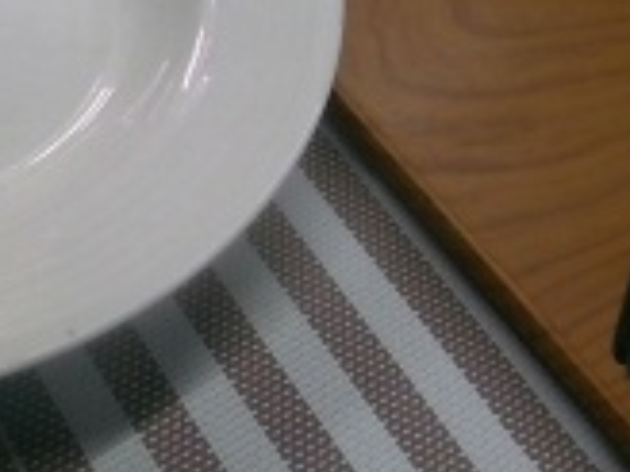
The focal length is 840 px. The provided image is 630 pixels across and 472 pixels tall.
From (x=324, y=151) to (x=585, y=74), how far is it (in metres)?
0.077

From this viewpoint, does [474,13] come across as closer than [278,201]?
No

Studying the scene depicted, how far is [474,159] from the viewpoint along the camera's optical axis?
216mm

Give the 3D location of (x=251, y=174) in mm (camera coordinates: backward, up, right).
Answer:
(-162, 12, -13)

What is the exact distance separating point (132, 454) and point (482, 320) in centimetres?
8.5

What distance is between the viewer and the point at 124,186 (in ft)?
0.529

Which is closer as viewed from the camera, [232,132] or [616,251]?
[232,132]

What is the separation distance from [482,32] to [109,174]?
118mm

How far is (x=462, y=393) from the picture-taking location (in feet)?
0.613

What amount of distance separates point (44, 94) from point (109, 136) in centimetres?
2.4

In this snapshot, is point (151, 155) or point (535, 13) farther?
point (535, 13)

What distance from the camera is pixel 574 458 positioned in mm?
186

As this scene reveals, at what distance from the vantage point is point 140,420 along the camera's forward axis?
0.164m

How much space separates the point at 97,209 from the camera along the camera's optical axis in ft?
0.516

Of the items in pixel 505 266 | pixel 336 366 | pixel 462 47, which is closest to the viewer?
pixel 336 366

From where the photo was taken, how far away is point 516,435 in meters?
0.185

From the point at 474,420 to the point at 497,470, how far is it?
11 mm

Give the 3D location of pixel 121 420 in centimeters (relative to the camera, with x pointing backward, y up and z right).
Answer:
(-16.3, -3.7, -3.9)

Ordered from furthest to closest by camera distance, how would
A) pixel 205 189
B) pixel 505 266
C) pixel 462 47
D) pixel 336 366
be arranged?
pixel 462 47 → pixel 505 266 → pixel 336 366 → pixel 205 189

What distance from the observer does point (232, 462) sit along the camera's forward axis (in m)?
0.165

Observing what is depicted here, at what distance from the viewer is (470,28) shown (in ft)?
0.777

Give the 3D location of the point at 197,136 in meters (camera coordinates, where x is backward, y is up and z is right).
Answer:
(-0.168, 0.020, -0.024)
